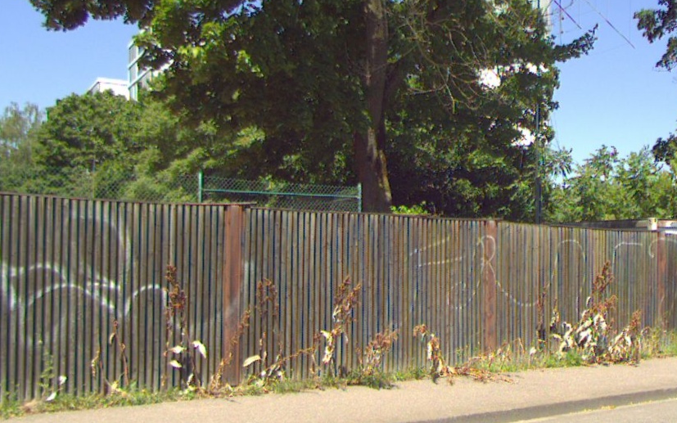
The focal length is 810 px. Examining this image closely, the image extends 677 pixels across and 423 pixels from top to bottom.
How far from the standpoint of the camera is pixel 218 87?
56.8 feet

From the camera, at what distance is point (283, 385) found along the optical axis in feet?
29.9

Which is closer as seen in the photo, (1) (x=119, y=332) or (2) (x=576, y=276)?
(1) (x=119, y=332)

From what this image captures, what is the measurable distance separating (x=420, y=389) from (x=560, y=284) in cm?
418

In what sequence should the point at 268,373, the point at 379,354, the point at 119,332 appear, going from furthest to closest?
the point at 379,354 > the point at 268,373 > the point at 119,332

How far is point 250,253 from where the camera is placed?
955 centimetres

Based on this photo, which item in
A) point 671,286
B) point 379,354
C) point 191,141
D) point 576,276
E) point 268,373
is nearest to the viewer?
point 268,373

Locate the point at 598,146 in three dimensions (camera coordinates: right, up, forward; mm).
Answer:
(11857, 2828, 36014)

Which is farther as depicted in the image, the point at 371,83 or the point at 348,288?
the point at 371,83

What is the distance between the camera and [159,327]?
29.3ft

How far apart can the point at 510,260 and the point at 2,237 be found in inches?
271

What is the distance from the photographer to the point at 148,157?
4972cm

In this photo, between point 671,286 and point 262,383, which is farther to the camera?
point 671,286

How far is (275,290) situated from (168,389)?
1.73 metres

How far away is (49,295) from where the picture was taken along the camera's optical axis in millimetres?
8404

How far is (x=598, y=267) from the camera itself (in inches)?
478

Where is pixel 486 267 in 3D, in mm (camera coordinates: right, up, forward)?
(2149, -777, 11511)

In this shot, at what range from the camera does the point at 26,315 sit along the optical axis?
8.28 meters

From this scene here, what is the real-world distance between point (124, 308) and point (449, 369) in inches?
163

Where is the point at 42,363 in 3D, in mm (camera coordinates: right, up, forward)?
(-2934, -1462, 8215)

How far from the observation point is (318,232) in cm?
997

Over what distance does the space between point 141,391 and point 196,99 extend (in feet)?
37.8

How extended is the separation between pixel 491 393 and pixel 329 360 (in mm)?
2242
